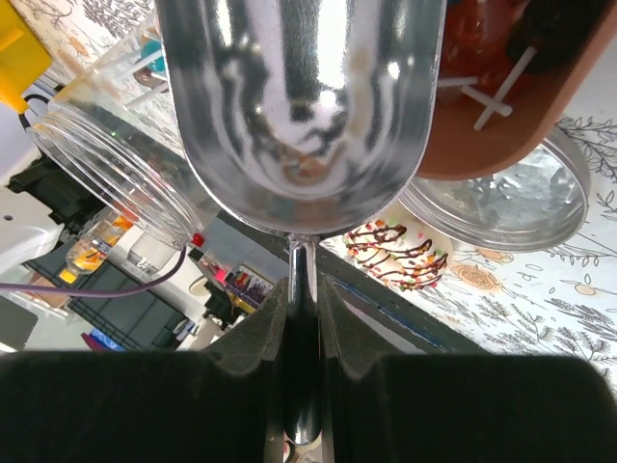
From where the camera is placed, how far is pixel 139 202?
0.159m

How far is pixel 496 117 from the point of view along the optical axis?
0.371 feet

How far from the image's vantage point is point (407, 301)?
371 mm

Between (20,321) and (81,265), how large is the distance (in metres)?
0.340

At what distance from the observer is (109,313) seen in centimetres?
224.8

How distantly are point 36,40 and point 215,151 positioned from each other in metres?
0.376

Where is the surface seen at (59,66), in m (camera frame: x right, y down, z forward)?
(-0.256, -0.174, 0.384)

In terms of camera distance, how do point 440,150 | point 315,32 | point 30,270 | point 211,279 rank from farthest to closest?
1. point 30,270
2. point 211,279
3. point 440,150
4. point 315,32

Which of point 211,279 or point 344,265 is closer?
point 344,265

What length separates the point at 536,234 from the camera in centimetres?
17.9

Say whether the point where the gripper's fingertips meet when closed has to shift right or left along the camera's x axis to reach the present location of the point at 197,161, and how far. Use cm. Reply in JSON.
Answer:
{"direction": "left", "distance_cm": 2.9}

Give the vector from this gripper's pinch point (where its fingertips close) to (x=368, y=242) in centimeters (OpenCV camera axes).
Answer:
(3.7, -1.5, 7.6)

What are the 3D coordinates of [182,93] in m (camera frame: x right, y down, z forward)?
(-0.032, -0.036, 0.095)

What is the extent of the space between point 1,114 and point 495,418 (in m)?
0.832

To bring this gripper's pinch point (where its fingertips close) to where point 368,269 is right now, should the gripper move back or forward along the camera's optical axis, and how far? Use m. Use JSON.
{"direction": "forward", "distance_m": 0.106}

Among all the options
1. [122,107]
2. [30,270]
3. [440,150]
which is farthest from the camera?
[30,270]

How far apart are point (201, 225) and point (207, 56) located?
0.098 m

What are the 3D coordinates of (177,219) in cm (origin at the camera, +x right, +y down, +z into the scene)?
(-5.7, -0.7, 16.5)

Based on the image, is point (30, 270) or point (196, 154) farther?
point (30, 270)

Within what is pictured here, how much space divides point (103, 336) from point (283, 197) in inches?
98.00

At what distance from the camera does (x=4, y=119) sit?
639 mm

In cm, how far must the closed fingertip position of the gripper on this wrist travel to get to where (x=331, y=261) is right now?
25.7

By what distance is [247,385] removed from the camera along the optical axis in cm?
4.4

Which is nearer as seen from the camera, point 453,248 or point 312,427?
point 312,427

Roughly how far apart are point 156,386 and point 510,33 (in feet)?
0.372

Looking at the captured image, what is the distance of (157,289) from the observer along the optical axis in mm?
2386

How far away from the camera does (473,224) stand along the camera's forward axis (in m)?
0.203
